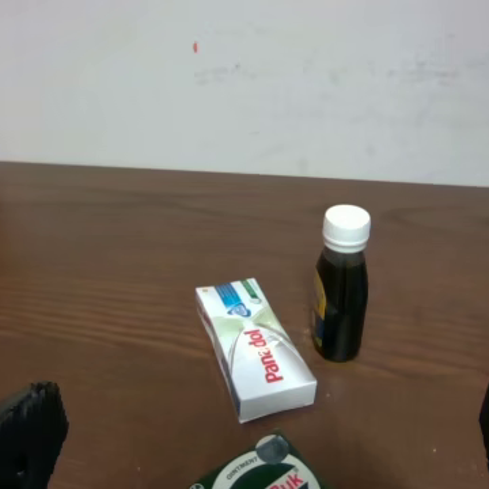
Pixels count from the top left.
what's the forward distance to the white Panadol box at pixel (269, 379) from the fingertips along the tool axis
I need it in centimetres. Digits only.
14

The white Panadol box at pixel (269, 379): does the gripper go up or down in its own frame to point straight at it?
down

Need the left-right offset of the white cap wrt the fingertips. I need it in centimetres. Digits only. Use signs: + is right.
5

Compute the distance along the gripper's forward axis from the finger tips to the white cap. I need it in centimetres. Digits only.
18

